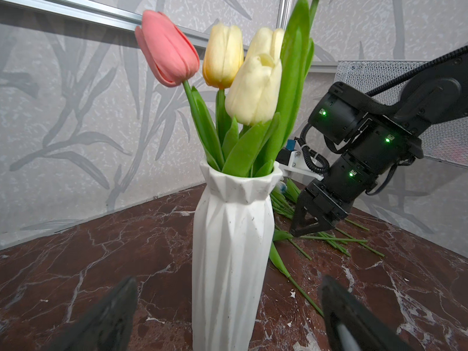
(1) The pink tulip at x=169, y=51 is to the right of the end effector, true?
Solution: No
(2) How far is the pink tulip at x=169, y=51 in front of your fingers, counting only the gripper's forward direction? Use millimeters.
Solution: 89
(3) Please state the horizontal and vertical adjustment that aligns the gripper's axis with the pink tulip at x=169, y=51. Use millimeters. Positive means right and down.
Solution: [-37, -97]
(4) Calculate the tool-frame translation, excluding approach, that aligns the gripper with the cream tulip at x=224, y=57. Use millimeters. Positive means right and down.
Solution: [-1, -95]
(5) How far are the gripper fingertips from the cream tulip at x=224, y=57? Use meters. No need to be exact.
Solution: 0.15
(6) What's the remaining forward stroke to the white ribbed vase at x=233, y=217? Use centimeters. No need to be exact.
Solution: 6
